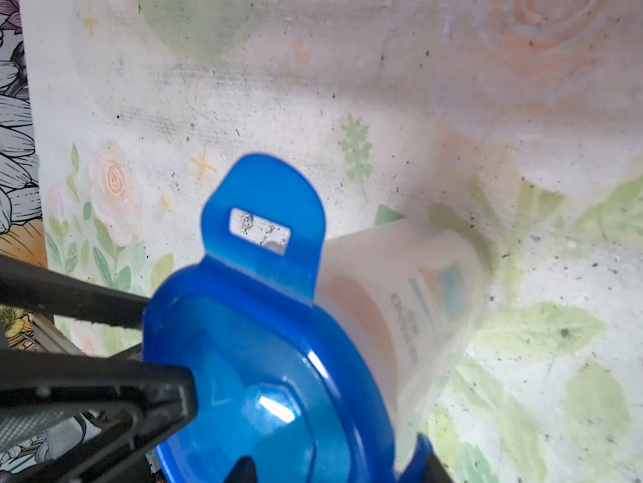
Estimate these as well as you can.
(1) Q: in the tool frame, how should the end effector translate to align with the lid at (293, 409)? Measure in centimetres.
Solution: left 1.0, up 1.4
